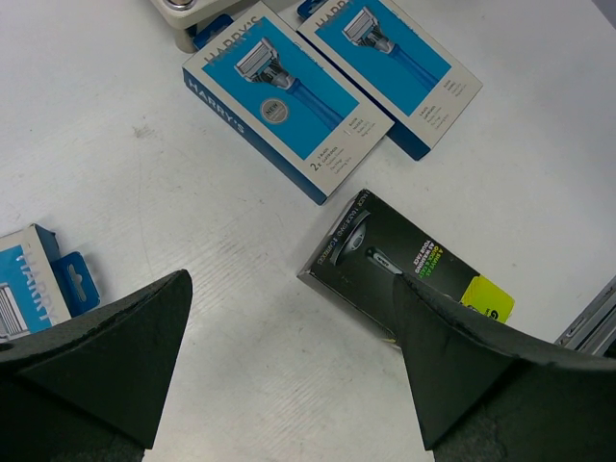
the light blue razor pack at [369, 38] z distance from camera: 16.0 inches
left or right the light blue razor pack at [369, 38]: Right
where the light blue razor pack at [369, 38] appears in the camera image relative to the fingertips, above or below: Above
